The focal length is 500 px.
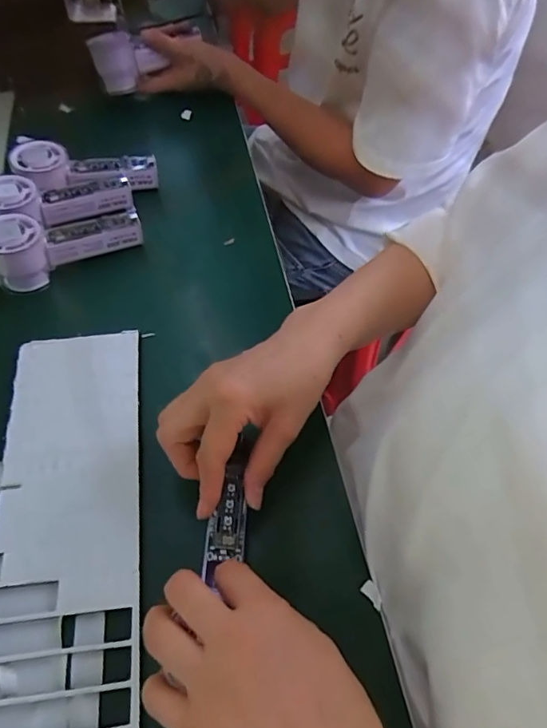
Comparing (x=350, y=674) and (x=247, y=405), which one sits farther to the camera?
(x=247, y=405)

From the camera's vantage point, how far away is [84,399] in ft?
1.407

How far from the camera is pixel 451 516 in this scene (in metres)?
0.269

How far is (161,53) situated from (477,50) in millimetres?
391

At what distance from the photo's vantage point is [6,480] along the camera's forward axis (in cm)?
38.7

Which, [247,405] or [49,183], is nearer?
[247,405]

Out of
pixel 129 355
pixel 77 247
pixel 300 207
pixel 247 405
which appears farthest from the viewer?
pixel 300 207

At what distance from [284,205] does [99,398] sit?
524 millimetres

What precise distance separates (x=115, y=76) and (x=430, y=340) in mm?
563

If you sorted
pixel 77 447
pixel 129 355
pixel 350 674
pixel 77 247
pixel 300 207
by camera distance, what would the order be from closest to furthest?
pixel 350 674 < pixel 77 447 < pixel 129 355 < pixel 77 247 < pixel 300 207

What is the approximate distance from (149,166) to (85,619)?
46.2cm

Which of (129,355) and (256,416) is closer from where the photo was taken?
(256,416)

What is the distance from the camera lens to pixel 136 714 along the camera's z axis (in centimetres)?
30.5

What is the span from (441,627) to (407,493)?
74 millimetres

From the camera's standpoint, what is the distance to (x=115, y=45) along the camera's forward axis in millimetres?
646

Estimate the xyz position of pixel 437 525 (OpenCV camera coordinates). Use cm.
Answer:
(9.2, 9.0, 27.8)

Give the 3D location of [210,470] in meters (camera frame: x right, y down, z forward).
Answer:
(-0.042, 0.071, 0.331)

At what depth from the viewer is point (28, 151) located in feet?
1.749

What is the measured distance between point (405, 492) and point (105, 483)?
0.746 ft

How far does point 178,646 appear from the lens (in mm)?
263

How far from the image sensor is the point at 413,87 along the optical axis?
0.532m

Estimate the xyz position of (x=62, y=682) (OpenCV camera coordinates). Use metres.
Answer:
(-0.135, 0.205, 0.317)

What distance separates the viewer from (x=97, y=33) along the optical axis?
0.655m
